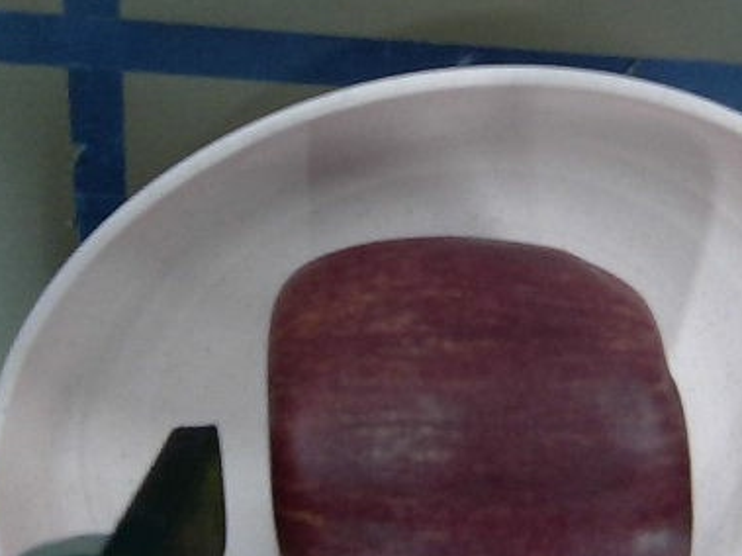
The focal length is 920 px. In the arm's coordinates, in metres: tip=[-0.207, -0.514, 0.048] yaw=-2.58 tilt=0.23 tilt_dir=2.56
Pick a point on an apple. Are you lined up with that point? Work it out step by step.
Apple: at (480, 472)
Where the gripper would land: (495, 448)
Gap right in the image: about -0.006 m
Gap up in the image: about 0.018 m (measured in the arm's xy plane; from this camera angle, the point appears below the landing spot)
Image right, in the arm's axes = (cos(yaw), sin(yaw)) = (cos(-2.58), sin(-2.58)) = (-0.846, -0.533)
Image up, in the arm's axes = (-sin(yaw), cos(yaw)) = (0.533, -0.846)
Move = gap right * image right + gap up * image up = -0.006 * (-0.846, -0.533) + 0.018 * (0.533, -0.846) = (0.015, -0.012) m
Goal = tip + move = (-0.207, -0.514) + (0.015, -0.012) = (-0.192, -0.526) m
Distance to move = sqrt(0.015^2 + (-0.012)^2) = 0.019 m
Lined up (within 0.02 m)? 0.019 < 0.02, so yes
